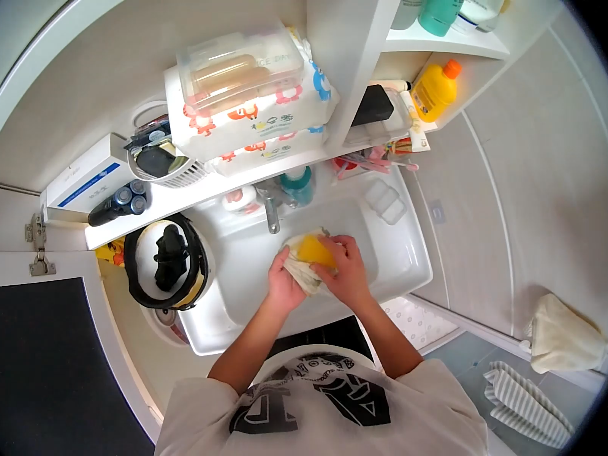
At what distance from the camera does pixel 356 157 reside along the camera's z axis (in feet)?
1.841

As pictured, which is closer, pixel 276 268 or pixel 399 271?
pixel 276 268

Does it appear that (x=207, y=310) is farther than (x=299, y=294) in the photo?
Yes

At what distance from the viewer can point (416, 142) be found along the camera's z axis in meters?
0.345

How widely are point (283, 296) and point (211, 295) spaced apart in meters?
0.329

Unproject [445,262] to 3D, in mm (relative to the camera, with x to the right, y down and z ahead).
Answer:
(427, 103, 606)

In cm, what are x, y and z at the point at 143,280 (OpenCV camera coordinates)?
(-41.4, 14.2, 49.9)

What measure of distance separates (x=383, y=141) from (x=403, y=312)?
4.850 ft

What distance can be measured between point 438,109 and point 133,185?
51.0 centimetres

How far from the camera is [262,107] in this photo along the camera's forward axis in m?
0.180

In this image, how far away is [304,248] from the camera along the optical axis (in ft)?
1.564

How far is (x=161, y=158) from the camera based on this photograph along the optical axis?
275 mm

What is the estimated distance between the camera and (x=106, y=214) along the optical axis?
0.303m

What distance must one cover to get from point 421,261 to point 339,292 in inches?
14.98

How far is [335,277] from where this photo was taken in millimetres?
459

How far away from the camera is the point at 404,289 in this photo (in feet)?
2.270

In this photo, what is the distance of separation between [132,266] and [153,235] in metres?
0.105

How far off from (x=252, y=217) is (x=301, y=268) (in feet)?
0.954

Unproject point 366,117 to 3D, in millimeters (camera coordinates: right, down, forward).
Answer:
(95, -159, 309)

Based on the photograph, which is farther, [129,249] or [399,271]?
[399,271]

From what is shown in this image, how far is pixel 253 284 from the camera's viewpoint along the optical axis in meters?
0.731
